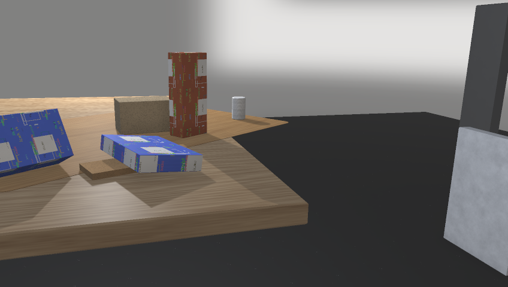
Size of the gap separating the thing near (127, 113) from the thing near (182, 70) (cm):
2.3
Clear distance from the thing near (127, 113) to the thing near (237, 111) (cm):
17.1
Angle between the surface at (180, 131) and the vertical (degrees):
0
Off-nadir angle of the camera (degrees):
76
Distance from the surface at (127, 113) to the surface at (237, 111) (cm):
28.3
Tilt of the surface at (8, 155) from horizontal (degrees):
64
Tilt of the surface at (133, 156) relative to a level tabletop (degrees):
81
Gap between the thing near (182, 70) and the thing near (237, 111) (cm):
15.9
